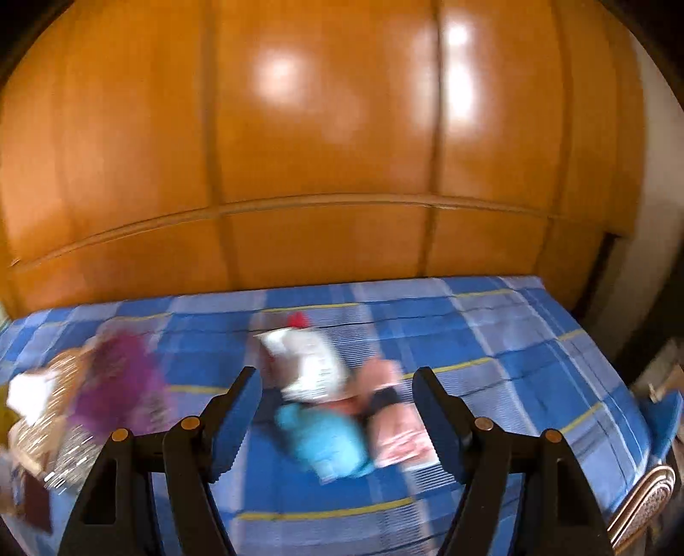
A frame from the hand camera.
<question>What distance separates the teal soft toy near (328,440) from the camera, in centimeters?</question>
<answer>18.5 cm</answer>
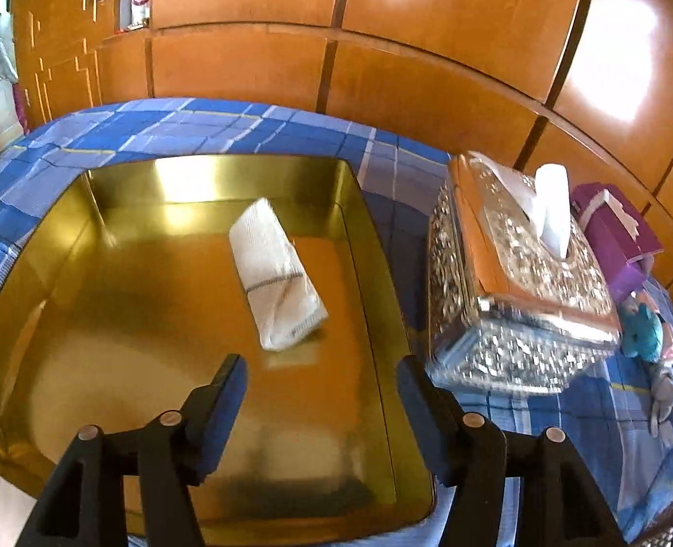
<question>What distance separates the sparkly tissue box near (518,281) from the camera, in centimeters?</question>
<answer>12.6 cm</answer>
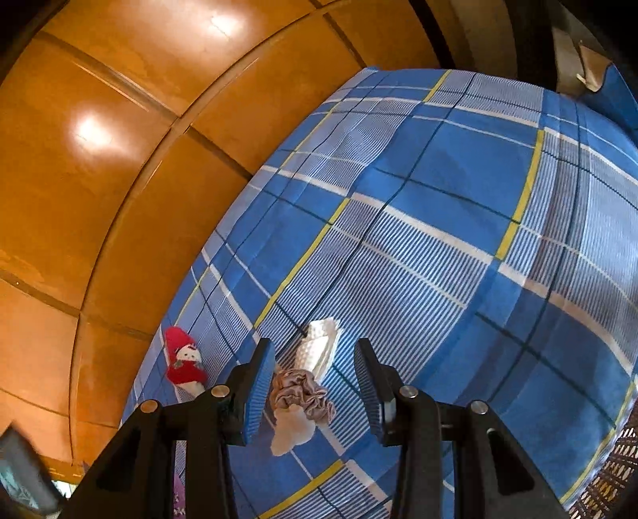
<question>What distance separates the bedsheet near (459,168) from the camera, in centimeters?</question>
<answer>17.5 cm</answer>
